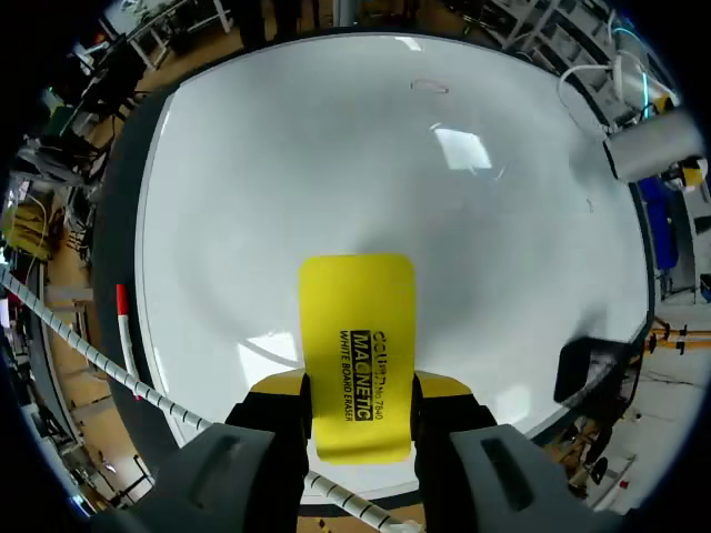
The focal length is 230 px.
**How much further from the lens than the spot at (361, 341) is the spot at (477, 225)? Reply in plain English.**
Relative to the spot at (361, 341), the spot at (477, 225) is further back by 10.0 cm.

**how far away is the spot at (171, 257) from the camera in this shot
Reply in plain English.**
From the lens, the spot at (171, 257) is about 17.5 cm away.

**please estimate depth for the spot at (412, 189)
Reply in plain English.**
The spot at (412, 189) sits 19.2 cm from the camera.

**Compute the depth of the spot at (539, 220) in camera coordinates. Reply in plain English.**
Measured from the camera, the spot at (539, 220) is 19.7 cm away.

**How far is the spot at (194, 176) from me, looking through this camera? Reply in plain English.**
The range from the camera to the spot at (194, 176) is 18.4 cm.

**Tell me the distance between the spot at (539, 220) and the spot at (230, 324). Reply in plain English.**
The straight-line distance between the spot at (539, 220) and the spot at (230, 324) is 32.3 cm.

